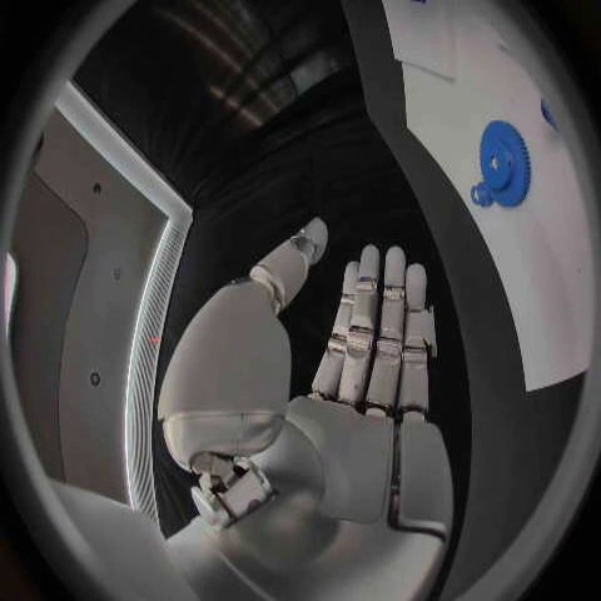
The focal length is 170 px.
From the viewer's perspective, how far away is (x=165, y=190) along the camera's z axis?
1268mm

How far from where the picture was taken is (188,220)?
1573mm
